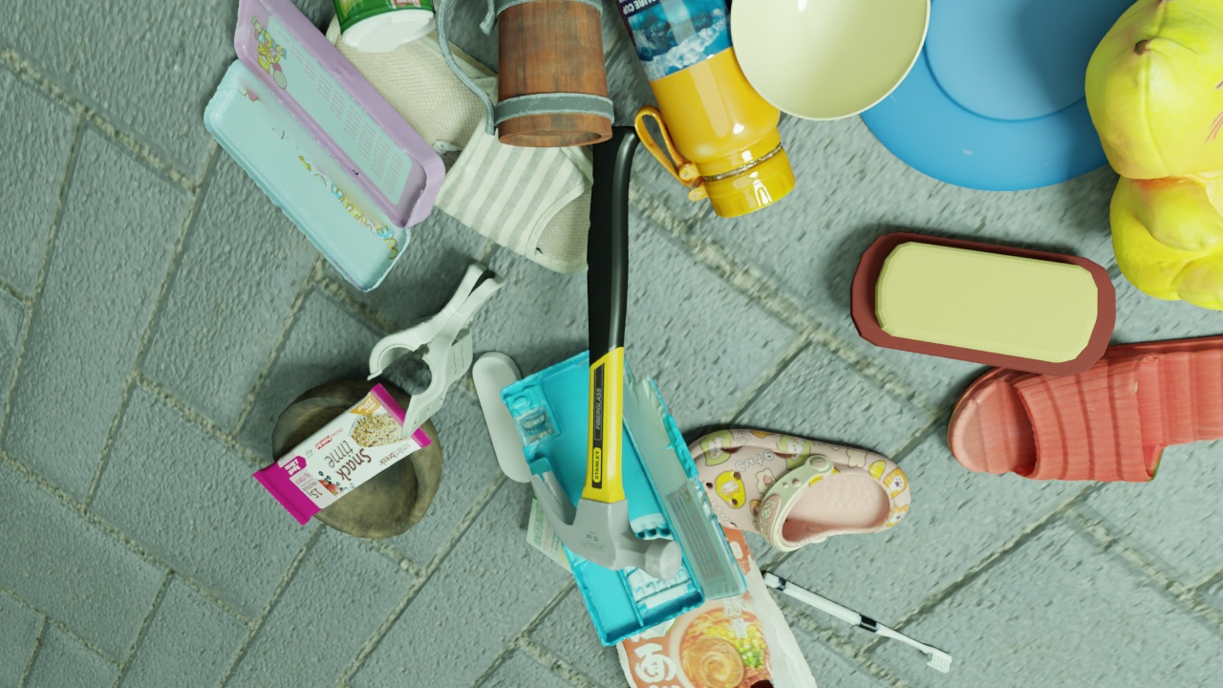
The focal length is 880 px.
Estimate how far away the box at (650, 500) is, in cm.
70.4
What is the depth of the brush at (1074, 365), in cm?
61.1
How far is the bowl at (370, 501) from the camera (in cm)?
83.9
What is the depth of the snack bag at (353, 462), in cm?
79.3
